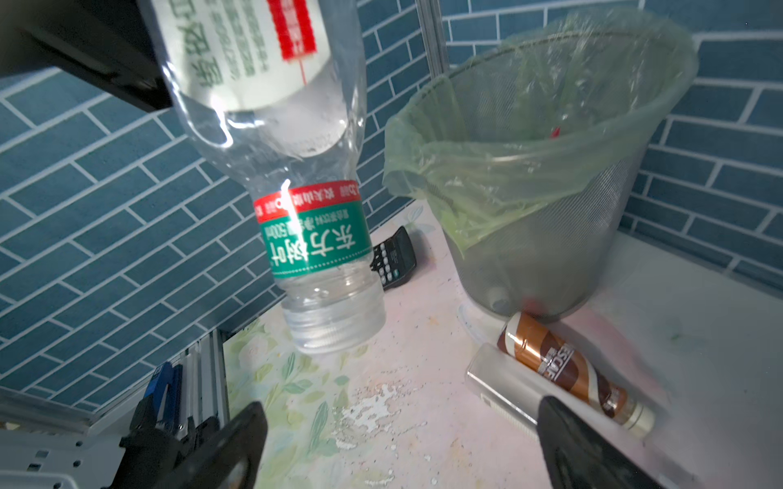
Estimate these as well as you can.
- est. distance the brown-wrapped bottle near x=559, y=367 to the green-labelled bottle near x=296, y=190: 349 mm.
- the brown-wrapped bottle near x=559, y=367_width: 40 mm.
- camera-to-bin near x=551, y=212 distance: 255 mm.
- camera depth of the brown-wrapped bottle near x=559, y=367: 321 mm.
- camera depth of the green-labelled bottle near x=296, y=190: 91 mm.
